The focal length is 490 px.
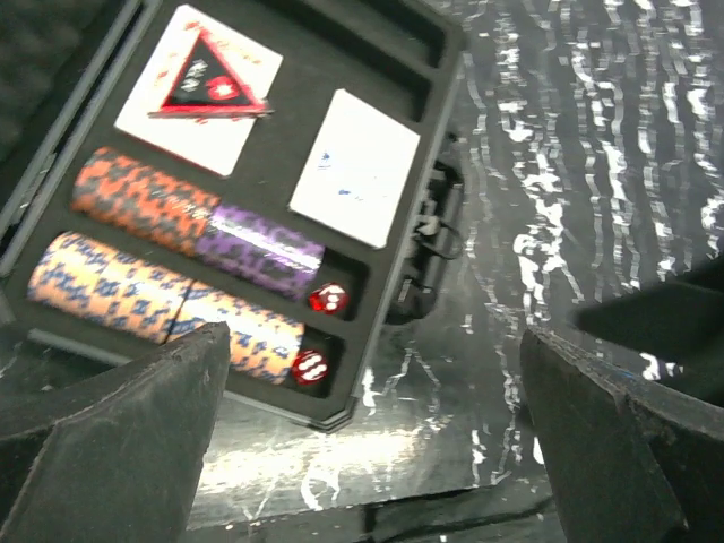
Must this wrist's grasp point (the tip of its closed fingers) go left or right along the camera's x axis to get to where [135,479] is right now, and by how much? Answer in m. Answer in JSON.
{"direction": "left", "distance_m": 0.047}

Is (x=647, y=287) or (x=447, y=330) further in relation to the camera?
(x=447, y=330)

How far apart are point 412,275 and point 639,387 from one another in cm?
25.2

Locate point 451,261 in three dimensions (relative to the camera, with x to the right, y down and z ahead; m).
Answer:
(0.077, -0.008, 0.415)

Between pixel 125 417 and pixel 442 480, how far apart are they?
0.34 m

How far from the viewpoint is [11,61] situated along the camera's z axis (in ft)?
0.85

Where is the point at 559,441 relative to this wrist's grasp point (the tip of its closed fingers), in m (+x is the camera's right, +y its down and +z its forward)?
(0.045, 0.022, -0.033)

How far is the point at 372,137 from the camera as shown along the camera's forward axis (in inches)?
13.18

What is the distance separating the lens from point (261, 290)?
0.30 m

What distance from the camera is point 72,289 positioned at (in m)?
0.25

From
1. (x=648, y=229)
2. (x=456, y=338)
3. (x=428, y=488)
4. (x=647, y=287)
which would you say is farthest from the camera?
(x=648, y=229)

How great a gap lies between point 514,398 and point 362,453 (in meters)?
0.14

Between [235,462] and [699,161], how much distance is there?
60.9 centimetres

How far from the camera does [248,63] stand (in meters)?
0.31

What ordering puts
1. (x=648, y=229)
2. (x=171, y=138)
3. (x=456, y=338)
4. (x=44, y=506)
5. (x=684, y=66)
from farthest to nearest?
1. (x=684, y=66)
2. (x=648, y=229)
3. (x=456, y=338)
4. (x=171, y=138)
5. (x=44, y=506)

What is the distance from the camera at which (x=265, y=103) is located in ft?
1.02

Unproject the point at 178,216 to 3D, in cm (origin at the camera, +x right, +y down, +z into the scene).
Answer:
(-10.0, -3.0, 27.0)

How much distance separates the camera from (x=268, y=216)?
11.98 inches

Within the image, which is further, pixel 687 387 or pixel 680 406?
pixel 687 387

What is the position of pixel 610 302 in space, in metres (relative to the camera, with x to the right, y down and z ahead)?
(0.145, 0.018, 0.278)

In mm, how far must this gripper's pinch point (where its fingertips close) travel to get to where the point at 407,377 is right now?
244

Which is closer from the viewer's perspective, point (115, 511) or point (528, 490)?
point (115, 511)

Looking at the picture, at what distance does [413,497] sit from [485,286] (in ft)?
0.60

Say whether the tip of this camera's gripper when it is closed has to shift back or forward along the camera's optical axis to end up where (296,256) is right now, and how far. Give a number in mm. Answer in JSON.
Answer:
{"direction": "forward", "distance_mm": 142}

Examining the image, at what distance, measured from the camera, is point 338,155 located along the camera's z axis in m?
0.32

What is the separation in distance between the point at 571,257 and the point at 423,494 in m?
0.26

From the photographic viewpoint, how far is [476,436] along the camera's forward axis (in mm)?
397
